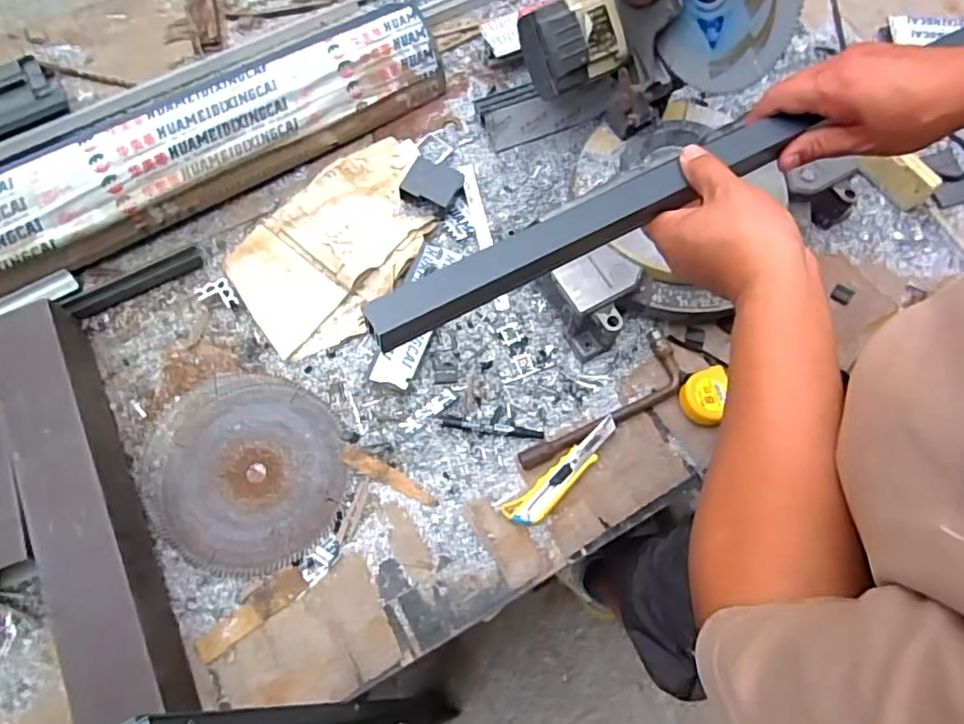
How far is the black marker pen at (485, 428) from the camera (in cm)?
75.3
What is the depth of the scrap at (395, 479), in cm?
74.4
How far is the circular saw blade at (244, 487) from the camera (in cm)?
74.9
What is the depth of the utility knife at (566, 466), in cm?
73.2
